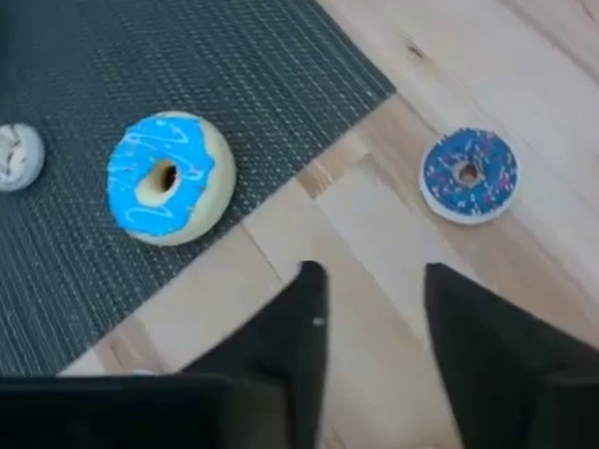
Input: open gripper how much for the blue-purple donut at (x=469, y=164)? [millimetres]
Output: 47
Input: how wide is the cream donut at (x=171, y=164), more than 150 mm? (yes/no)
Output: no
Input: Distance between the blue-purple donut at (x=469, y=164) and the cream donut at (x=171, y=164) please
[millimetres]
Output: 177
